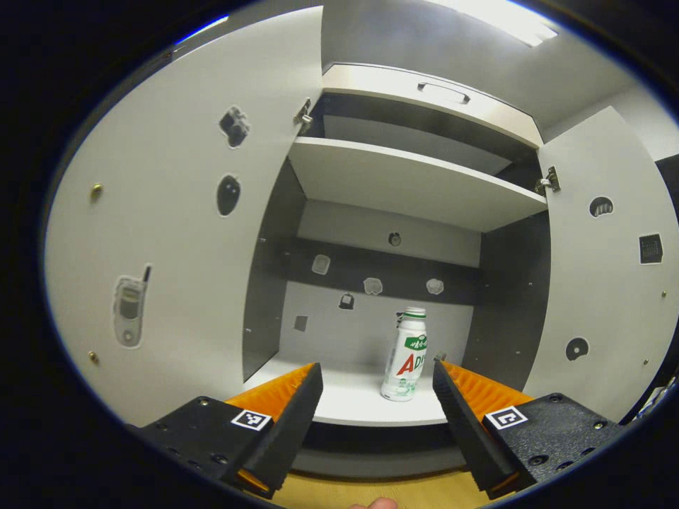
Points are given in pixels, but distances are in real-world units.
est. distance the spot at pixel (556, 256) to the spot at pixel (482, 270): 0.269 meters
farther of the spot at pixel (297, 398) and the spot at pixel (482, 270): the spot at pixel (482, 270)
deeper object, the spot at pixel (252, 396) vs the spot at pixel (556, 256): the spot at pixel (556, 256)
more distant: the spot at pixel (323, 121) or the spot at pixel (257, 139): the spot at pixel (323, 121)
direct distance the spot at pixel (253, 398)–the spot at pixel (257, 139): 0.250 meters
